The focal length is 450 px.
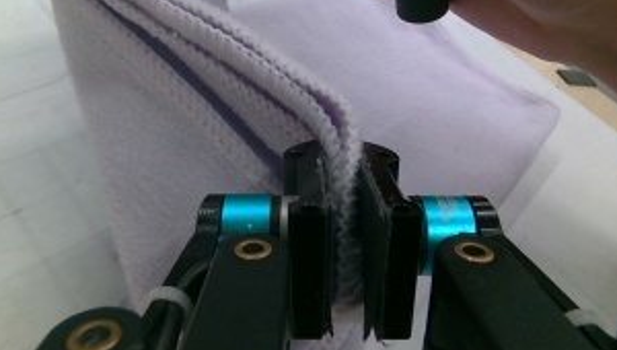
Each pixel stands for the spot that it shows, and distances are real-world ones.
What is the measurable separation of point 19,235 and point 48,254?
13 millimetres

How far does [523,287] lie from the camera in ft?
0.209

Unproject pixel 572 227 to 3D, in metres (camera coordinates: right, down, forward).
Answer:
(0.158, 0.031, 0.272)

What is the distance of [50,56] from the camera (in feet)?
0.700

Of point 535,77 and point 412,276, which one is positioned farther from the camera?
point 535,77

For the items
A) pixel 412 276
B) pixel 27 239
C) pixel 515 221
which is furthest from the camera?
pixel 515 221

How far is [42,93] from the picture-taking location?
0.649 feet

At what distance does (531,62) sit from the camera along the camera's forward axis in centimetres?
42.2

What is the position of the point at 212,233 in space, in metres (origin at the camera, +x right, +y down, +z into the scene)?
(-0.017, 0.011, 0.081)

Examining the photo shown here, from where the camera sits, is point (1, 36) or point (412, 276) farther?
point (1, 36)

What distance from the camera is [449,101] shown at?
0.313 m

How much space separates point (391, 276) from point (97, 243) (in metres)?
0.128

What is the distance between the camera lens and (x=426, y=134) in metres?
0.280

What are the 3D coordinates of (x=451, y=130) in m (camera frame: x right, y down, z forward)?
(0.092, -0.029, 0.292)

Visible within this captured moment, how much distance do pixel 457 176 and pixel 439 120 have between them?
47 mm

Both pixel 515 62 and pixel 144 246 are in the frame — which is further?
pixel 515 62

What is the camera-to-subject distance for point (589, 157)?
0.331 m

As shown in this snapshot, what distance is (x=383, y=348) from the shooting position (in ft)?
0.594

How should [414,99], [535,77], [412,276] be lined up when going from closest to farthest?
[412,276], [414,99], [535,77]

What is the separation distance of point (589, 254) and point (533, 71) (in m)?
0.193

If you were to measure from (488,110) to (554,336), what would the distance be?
293mm

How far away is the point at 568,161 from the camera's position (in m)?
0.319
